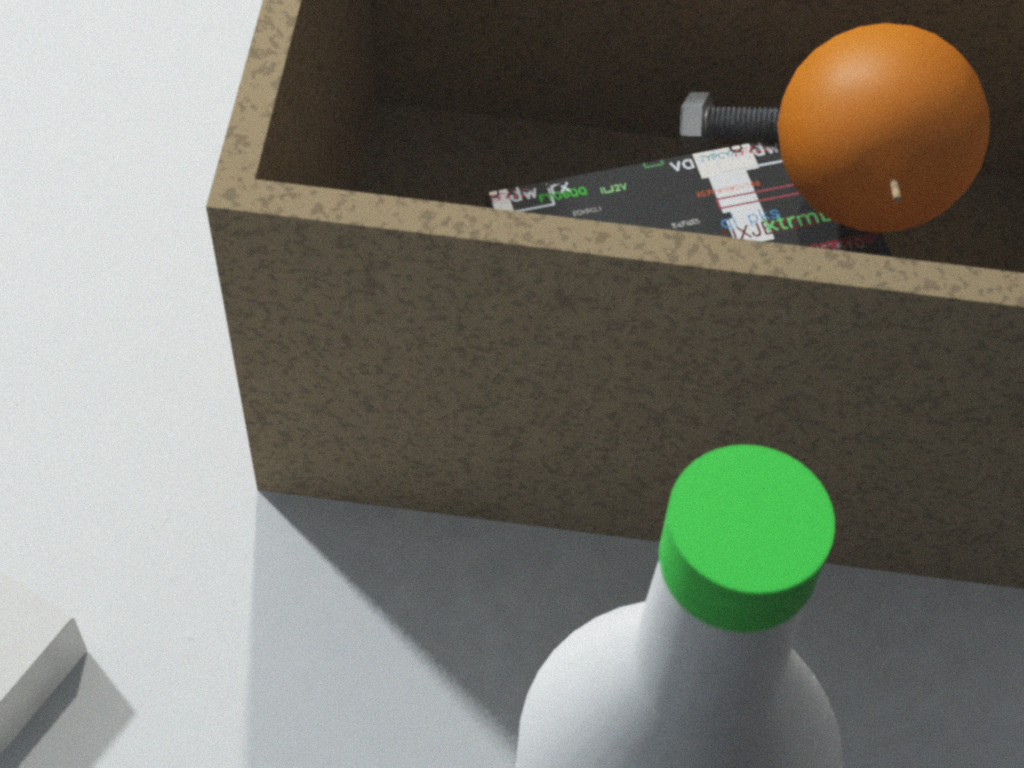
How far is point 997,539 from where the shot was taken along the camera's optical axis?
62.7cm

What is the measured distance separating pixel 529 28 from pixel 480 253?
0.216 m

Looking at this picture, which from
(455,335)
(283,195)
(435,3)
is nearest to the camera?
(283,195)

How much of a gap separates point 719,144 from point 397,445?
0.719 ft

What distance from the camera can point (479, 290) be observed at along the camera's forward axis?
1.773 feet

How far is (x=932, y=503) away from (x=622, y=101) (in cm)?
22.6

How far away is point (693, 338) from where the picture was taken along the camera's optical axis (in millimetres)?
547

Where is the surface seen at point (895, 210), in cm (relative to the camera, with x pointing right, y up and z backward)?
(12.6, 5.7, -59.5)

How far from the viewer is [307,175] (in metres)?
0.619

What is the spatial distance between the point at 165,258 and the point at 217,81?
0.094 meters

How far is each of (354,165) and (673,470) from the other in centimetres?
20.1

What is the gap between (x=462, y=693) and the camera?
0.627 metres

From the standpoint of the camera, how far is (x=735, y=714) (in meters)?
0.365

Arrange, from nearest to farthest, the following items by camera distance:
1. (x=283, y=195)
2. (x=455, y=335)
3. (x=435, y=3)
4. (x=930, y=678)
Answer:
(x=283, y=195)
(x=455, y=335)
(x=930, y=678)
(x=435, y=3)

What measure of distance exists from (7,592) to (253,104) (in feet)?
0.631

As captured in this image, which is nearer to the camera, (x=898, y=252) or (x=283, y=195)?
(x=283, y=195)

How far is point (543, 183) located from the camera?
64.6cm

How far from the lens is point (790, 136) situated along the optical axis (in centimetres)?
59.9

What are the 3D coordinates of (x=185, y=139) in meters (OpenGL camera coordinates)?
(-0.136, 0.102, -0.753)

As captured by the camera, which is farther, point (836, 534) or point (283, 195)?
point (836, 534)

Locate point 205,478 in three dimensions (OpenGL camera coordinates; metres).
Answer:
(-0.113, -0.035, -0.669)

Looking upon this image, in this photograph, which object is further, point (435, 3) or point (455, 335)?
point (435, 3)

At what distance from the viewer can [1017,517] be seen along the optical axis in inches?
24.12
